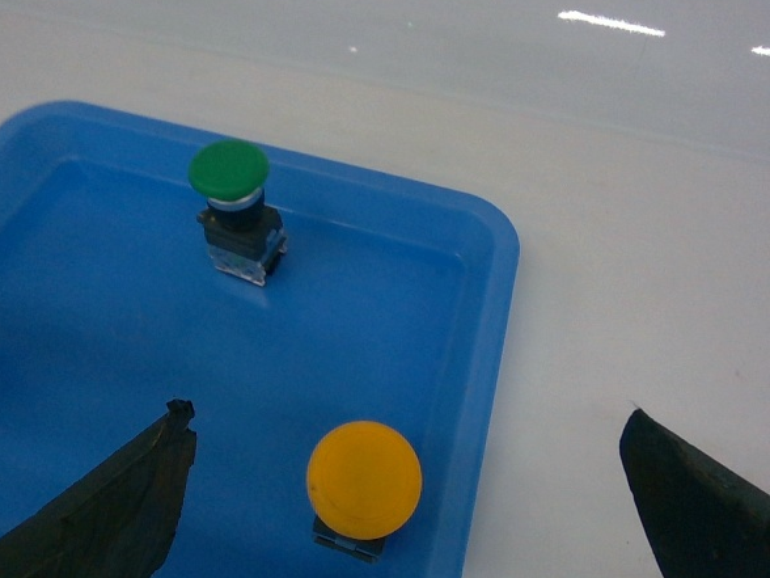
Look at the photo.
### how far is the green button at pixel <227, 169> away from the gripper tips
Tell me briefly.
The distance separating the green button at pixel <227, 169> from the fingertips is 18.5 cm.

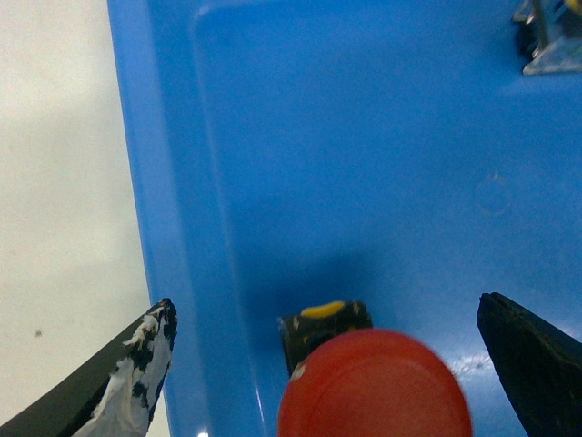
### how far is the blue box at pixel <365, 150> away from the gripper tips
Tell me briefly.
The distance separating the blue box at pixel <365, 150> from the fingertips is 7.8 cm.

